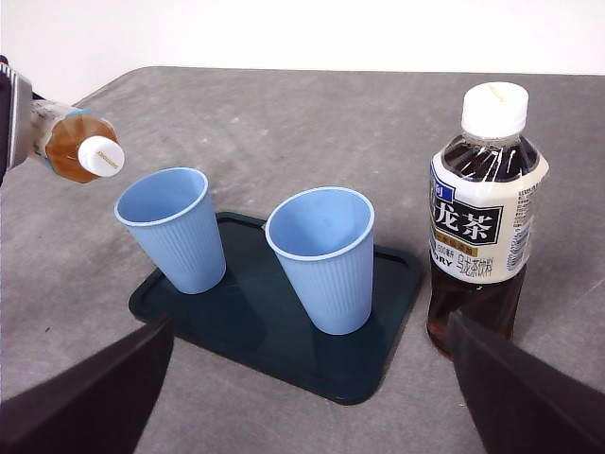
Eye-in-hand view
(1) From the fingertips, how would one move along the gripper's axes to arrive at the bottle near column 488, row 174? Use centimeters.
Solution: right: 9.0, up: 1.7, forward: 10.9
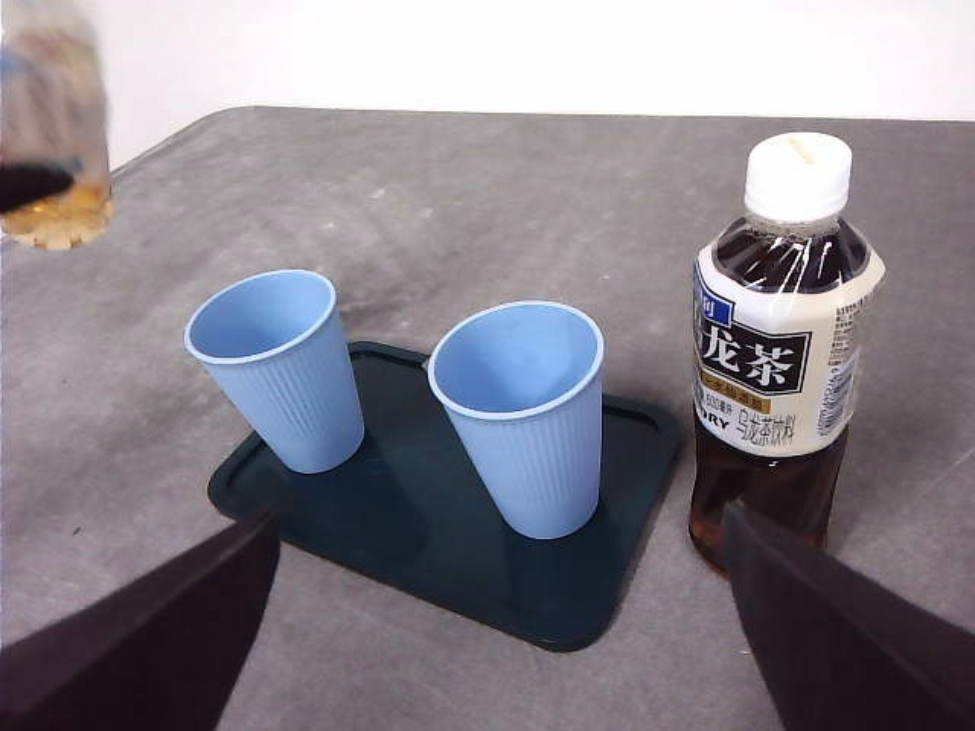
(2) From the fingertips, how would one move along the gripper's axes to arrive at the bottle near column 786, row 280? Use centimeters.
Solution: right: 9.1, up: 1.7, forward: 11.0
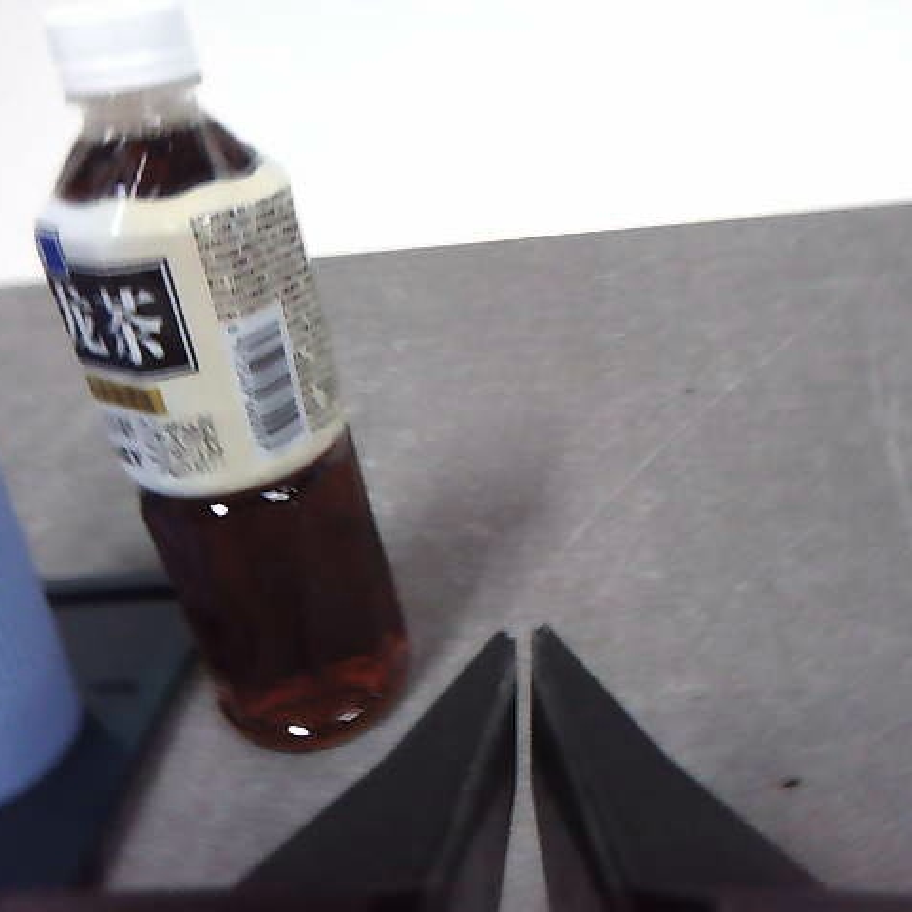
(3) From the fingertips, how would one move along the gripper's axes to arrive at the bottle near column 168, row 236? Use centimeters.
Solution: left: 7.4, up: 4.9, forward: 8.1
